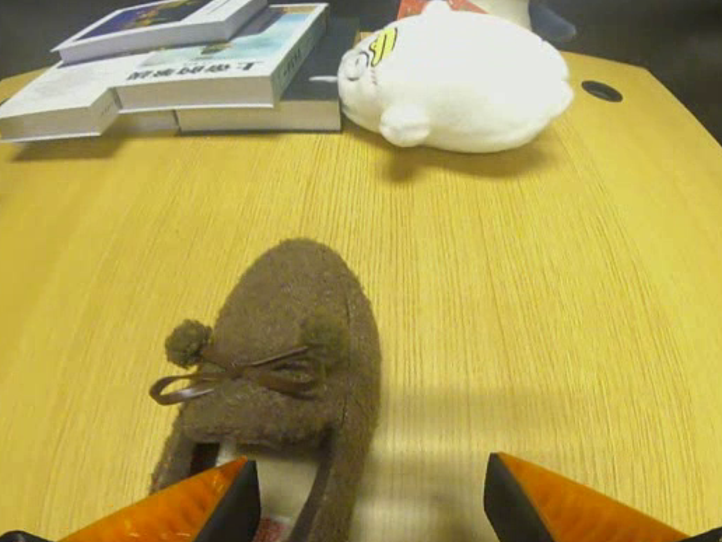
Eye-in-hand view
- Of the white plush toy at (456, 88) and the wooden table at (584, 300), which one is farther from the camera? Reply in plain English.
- Between the wooden table at (584, 300) and the white plush toy at (456, 88), the more distant from the lens is the white plush toy.
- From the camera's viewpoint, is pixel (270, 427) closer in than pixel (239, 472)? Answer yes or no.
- no
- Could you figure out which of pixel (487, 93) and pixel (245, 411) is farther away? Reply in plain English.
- Between pixel (487, 93) and pixel (245, 411), the object deeper in the scene is pixel (487, 93).
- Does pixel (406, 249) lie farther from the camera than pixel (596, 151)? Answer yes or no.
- no
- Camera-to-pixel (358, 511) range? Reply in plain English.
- The camera depth at pixel (358, 511) is 195 millimetres.
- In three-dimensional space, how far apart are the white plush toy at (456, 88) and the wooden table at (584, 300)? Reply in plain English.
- From the white plush toy at (456, 88) to the wooden table at (584, 300) it is 197 millimetres.
